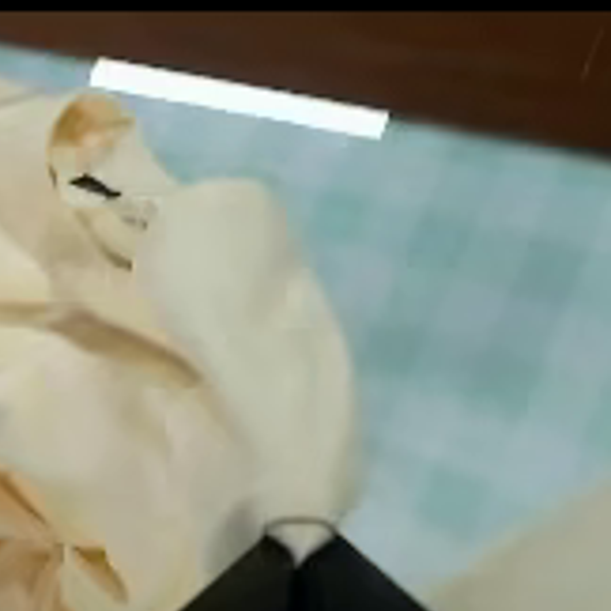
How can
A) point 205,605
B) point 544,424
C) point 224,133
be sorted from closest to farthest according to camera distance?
1. point 205,605
2. point 544,424
3. point 224,133

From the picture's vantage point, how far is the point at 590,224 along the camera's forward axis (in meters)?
0.532

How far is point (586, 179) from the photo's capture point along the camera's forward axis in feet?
1.783

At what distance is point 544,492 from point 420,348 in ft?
0.382

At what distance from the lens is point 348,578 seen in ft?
0.505

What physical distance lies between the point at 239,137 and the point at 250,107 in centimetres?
2.7

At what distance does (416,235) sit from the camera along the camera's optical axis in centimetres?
56.9

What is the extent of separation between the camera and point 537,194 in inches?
21.65

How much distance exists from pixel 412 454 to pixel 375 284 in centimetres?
11.7

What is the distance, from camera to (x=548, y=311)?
0.522 m

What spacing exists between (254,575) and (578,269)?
413 mm

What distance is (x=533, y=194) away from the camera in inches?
21.68

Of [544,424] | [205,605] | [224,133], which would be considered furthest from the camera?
[224,133]

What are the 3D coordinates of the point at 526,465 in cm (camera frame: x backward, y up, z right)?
(-49.2, -9.2, 12.7)

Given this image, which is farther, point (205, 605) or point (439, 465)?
point (439, 465)

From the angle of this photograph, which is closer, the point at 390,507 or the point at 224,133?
the point at 390,507

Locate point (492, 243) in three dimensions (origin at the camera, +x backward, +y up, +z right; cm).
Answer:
(-54.8, 3.9, 11.7)

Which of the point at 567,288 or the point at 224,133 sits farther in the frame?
the point at 224,133

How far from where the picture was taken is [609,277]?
51.6 centimetres

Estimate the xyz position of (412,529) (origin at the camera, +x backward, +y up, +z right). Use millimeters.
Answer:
(-495, -130, 63)

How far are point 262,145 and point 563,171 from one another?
0.708 ft

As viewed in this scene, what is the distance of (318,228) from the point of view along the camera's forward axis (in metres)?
0.598

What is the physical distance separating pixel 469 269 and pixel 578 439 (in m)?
0.125
